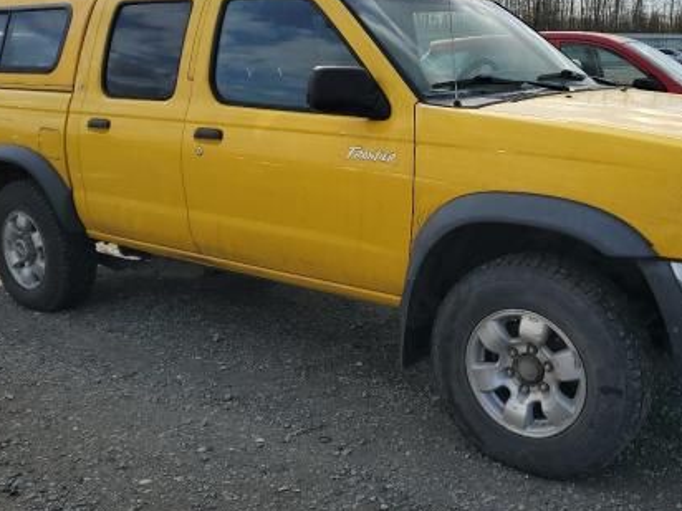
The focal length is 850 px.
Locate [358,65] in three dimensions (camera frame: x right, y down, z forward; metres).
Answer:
(0.07, -0.81, 3.61)

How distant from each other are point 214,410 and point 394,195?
1.35 m

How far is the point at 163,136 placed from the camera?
4.30 metres

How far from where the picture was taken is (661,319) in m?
3.12

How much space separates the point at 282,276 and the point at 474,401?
117cm

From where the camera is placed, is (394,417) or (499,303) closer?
(499,303)

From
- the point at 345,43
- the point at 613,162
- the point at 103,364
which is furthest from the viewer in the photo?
the point at 103,364

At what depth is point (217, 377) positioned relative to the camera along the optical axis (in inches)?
171

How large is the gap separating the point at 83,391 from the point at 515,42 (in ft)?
9.01

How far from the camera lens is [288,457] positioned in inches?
138

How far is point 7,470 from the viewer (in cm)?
348

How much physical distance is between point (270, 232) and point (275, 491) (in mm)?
1223

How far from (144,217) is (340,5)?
1599mm

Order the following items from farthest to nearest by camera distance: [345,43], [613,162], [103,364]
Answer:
[103,364] → [345,43] → [613,162]

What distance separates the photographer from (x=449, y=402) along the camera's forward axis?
346 cm

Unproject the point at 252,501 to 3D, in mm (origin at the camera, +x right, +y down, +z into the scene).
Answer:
(-326, 914, 3192)

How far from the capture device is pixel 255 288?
5824mm

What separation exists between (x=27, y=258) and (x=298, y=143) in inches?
98.6

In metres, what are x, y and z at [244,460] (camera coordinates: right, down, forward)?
(-0.39, 0.83, 3.50)

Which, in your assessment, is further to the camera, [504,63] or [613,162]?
[504,63]

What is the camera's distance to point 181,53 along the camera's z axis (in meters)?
4.32

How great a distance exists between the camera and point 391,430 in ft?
12.2

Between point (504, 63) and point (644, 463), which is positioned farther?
point (504, 63)
